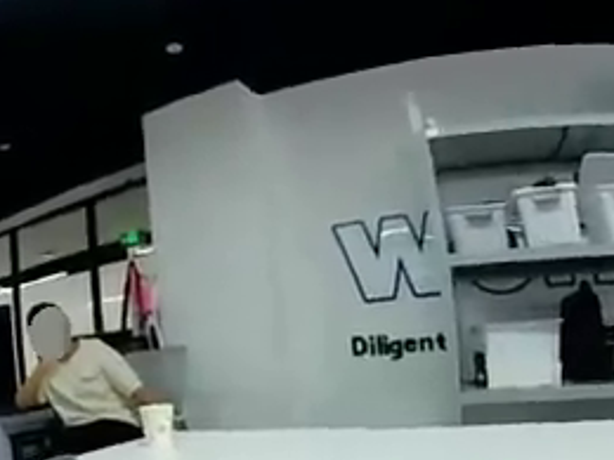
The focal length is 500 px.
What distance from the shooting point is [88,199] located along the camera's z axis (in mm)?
3954

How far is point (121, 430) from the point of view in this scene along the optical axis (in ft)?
6.41

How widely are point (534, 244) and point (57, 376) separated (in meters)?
2.13

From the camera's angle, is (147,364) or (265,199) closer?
(147,364)

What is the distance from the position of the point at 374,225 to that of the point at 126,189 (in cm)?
211.5

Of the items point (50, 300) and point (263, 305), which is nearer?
point (263, 305)

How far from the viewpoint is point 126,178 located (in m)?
3.83

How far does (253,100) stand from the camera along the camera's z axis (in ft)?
10.07

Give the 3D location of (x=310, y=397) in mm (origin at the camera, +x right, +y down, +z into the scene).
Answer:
(35, 918, 2668)

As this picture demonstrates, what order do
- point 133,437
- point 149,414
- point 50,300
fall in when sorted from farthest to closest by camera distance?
point 50,300 → point 133,437 → point 149,414

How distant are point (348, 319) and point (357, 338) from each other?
4.51 inches

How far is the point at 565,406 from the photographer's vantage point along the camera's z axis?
216.6 cm

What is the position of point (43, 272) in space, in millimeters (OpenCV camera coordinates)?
(-2315, 299, 4005)

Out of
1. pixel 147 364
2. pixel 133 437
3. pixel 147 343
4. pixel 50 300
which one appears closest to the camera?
pixel 133 437

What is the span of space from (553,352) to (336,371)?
120.3 cm

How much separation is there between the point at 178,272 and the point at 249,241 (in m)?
0.46

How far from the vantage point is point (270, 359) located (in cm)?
268.6

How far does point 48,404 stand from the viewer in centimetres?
194.0

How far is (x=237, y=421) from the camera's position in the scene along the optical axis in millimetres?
2639

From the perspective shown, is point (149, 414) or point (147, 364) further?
point (147, 364)

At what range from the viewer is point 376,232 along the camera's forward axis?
2.77m

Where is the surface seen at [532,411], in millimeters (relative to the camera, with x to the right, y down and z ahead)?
(1171, 784, 2209)

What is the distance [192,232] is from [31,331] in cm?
114.9
